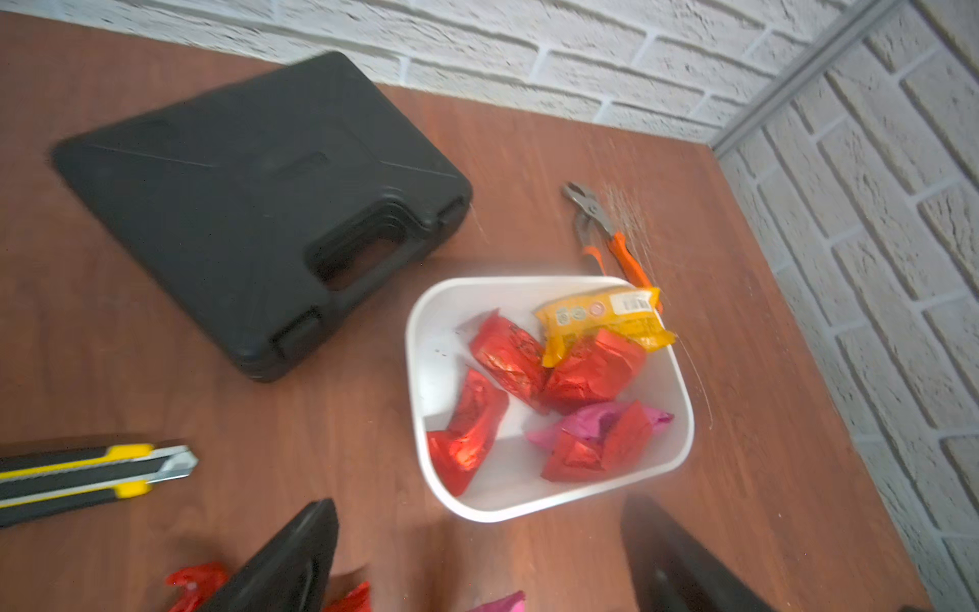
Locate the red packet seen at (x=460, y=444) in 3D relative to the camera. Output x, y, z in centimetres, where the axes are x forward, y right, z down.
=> (25.6, -1.7, 9.2)
